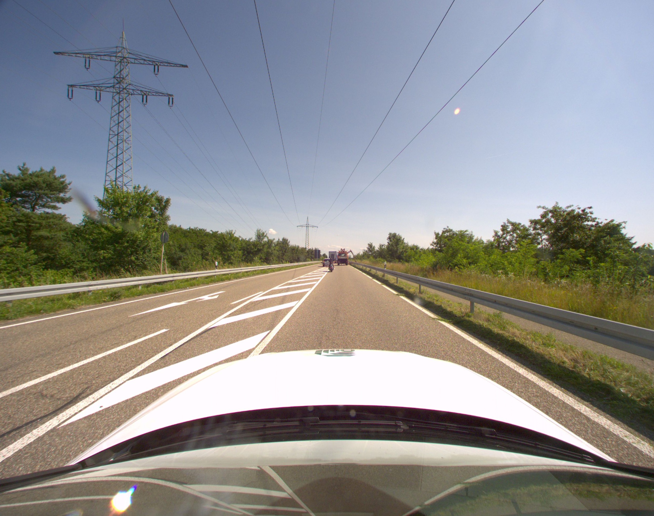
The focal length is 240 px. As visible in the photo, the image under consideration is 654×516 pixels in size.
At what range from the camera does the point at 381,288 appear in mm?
11993

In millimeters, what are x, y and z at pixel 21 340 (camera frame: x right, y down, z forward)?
(-5973, 1586, 4707)

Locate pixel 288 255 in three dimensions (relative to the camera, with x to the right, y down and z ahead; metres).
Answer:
(-11.82, -0.37, 67.27)

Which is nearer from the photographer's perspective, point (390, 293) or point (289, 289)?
point (390, 293)

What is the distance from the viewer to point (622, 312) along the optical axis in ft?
18.4

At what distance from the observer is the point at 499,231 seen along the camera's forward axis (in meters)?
24.0

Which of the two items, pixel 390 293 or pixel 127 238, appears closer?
pixel 390 293

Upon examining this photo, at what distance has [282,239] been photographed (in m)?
65.2

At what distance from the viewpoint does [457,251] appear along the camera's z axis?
19.0 meters

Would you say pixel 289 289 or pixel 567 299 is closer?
pixel 567 299

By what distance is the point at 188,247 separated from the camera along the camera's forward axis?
5647 cm

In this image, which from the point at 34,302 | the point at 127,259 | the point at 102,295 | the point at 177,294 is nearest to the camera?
the point at 34,302

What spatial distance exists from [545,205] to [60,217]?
4916 centimetres

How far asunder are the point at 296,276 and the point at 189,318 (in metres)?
14.5

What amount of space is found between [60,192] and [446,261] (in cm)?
4192

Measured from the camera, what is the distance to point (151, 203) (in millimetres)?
15477

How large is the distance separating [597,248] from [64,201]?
161ft

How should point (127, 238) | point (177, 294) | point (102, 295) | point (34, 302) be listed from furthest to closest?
point (127, 238)
point (177, 294)
point (102, 295)
point (34, 302)

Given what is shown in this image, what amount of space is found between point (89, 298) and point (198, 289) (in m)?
4.25

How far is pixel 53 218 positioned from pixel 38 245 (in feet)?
10.3

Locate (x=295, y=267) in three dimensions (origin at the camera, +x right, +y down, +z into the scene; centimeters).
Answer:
(-584, 166, 3903)

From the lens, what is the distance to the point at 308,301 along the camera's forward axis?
8682 mm

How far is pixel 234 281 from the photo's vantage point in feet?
54.6
